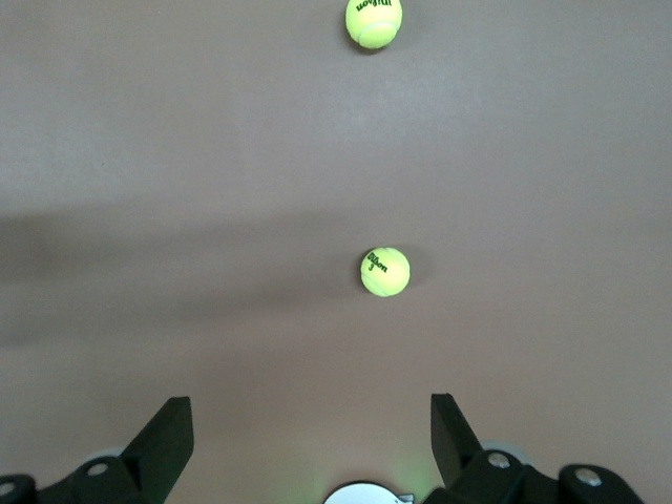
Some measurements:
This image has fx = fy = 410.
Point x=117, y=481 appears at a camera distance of 3.9 inches.
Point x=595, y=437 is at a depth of 26.7 inches.
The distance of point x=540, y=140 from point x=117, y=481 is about 23.9 inches.
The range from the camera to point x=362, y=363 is 25.3 inches.
